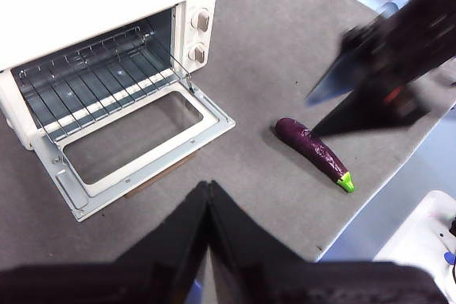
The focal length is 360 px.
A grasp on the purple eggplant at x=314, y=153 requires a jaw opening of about 39 millimeters.
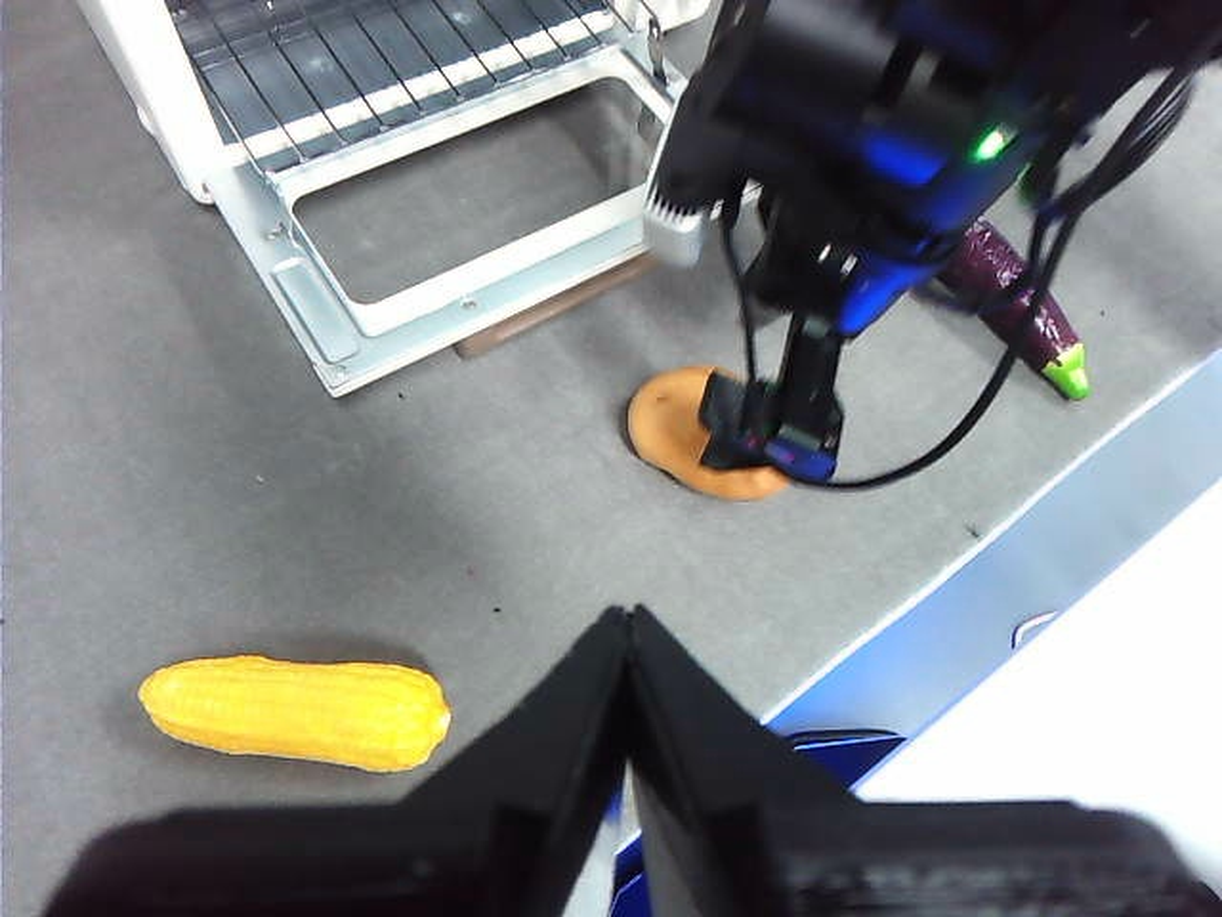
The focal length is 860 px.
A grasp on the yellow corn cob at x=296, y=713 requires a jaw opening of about 42 millimeters.
